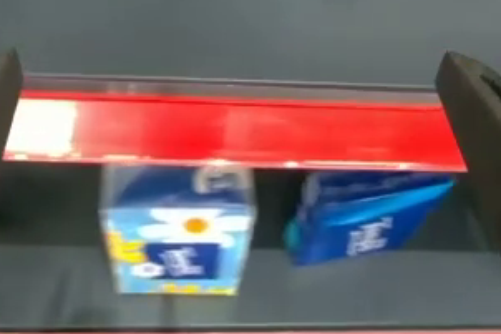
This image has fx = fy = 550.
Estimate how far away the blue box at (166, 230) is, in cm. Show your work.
Real span ~ 14.1 cm
Edges: (103, 230), (251, 230)
Span in pixels = 251 - 103 = 148 px
Distance from the camera = focal length * real span / span in pixels = 550 * 14.1 / 148 = 52.4 cm
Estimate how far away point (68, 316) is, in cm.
63.1
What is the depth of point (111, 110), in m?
0.294
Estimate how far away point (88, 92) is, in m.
0.295
